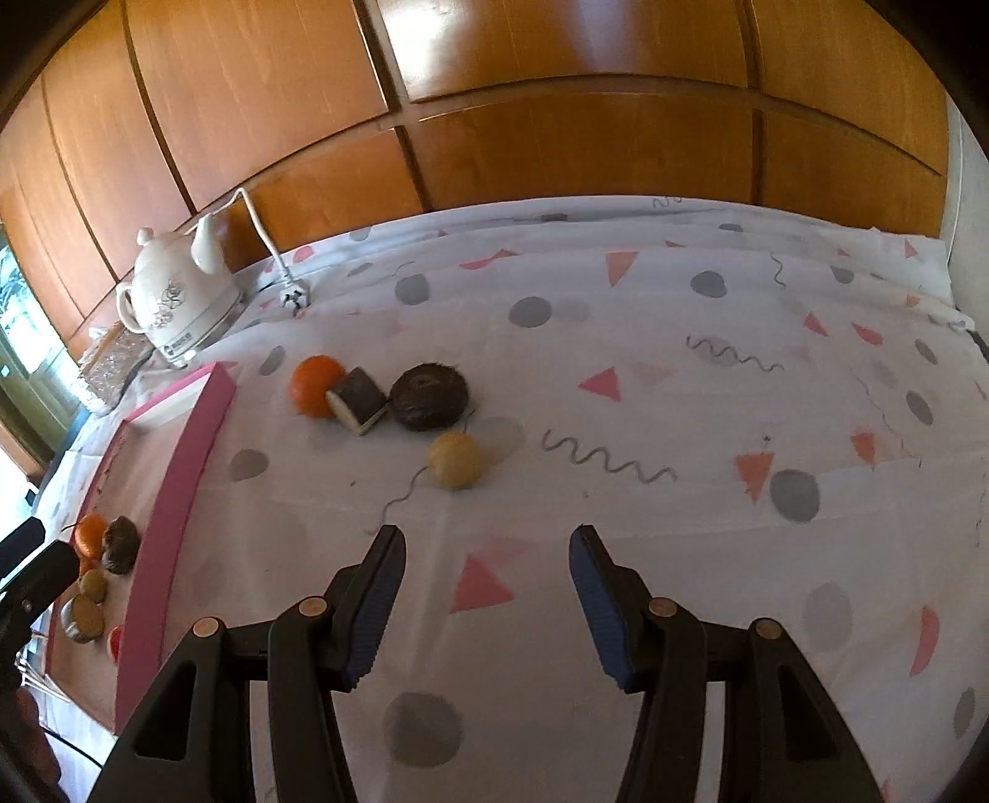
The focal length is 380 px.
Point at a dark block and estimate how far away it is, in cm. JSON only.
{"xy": [362, 398], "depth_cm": 19.3}
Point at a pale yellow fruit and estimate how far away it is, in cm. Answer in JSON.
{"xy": [454, 461], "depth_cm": 16.6}
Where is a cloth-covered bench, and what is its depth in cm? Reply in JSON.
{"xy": [680, 395], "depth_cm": 18.5}
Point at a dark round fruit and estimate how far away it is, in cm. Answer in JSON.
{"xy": [429, 388], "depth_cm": 19.4}
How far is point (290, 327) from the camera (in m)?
0.30
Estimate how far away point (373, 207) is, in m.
0.39
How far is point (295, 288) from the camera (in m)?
0.34
